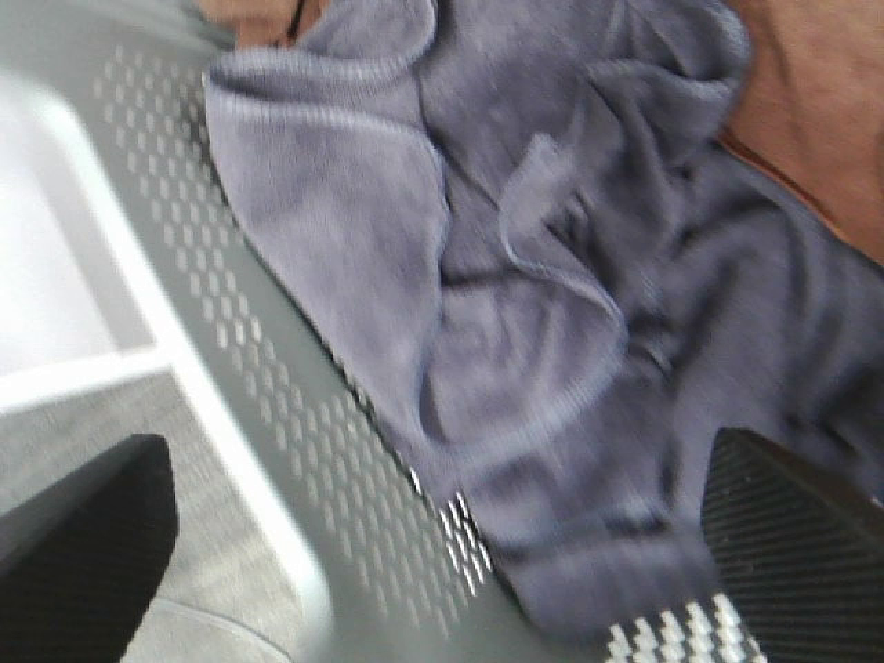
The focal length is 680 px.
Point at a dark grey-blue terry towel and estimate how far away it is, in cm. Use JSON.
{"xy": [489, 189], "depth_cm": 29.7}
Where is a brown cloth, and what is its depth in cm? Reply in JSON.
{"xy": [808, 116], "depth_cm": 23.8}
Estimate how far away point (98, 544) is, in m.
0.10
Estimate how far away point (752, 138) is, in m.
0.26
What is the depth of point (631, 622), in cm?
25.4
